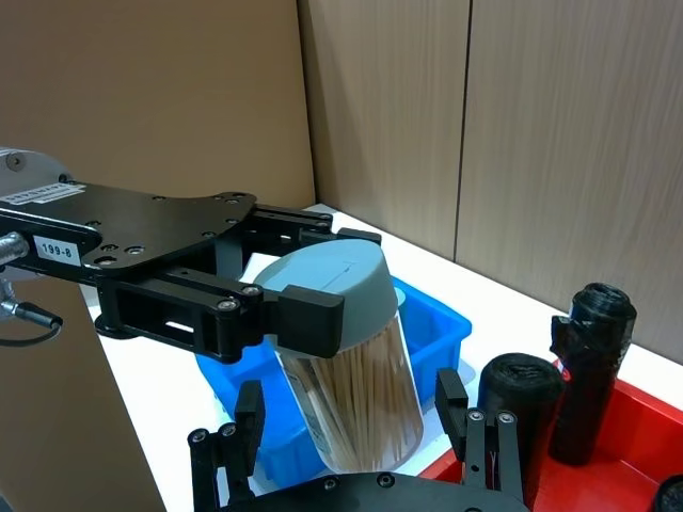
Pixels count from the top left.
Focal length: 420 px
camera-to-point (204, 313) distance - 11.6 cm
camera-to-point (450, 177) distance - 63.4 cm
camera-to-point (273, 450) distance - 31.2 cm
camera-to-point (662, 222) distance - 42.7 cm
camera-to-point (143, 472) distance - 88.7 cm
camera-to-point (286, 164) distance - 87.7 cm
